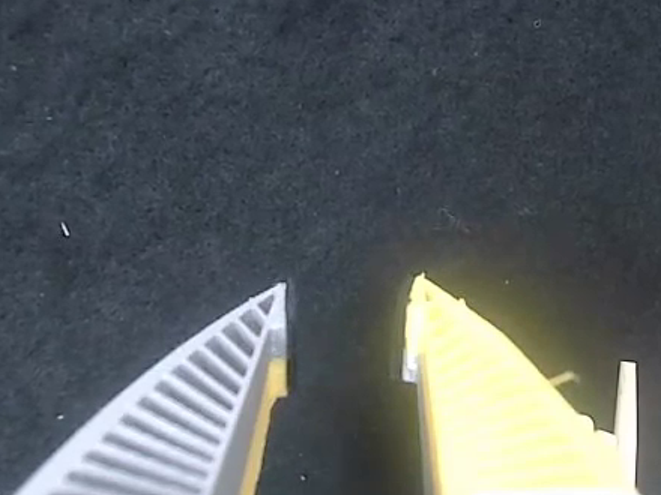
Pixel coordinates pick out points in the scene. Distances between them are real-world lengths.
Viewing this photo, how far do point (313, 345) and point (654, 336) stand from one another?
90 millimetres

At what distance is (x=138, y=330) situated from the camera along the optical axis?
166 mm

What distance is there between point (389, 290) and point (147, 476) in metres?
0.095

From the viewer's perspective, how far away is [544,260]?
0.178m

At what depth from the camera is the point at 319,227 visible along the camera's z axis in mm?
173

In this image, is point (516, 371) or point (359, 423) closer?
point (516, 371)

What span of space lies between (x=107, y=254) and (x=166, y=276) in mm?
15

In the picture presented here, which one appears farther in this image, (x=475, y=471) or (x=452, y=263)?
(x=452, y=263)

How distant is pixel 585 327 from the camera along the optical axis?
0.582ft

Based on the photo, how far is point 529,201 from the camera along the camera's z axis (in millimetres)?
179

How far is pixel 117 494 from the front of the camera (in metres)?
0.084

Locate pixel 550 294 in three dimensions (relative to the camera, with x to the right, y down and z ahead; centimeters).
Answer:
(5.8, 1.2, 17.7)

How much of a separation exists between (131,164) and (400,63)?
0.074 m

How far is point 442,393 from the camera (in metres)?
0.106

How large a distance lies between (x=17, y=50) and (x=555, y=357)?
155mm

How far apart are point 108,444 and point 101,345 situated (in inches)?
3.00

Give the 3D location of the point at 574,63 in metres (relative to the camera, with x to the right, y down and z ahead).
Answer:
(0.068, -0.051, 0.184)

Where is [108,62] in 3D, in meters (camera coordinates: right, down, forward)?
(-0.055, -0.046, 0.171)

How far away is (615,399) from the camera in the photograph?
17.6 cm

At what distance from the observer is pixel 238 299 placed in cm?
16.9
